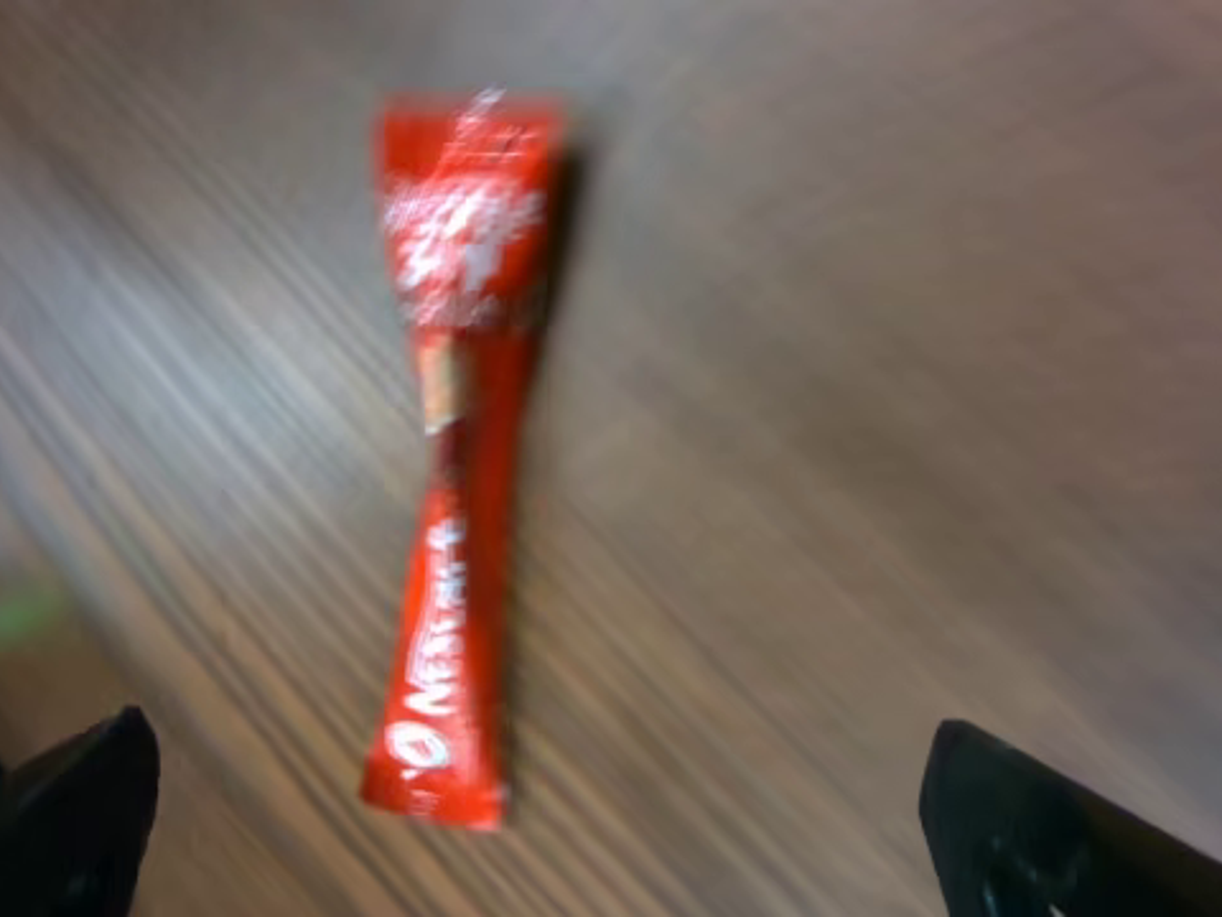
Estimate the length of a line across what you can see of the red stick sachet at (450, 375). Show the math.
Physical size ≈ 15.3 cm
Edges: (412, 814), (475, 98)
Apparent size = sqrt((475 - 412)^2 + (814 - 98)^2) = 719 px
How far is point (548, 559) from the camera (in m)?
0.176
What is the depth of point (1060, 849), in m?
0.070
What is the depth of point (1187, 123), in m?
0.118
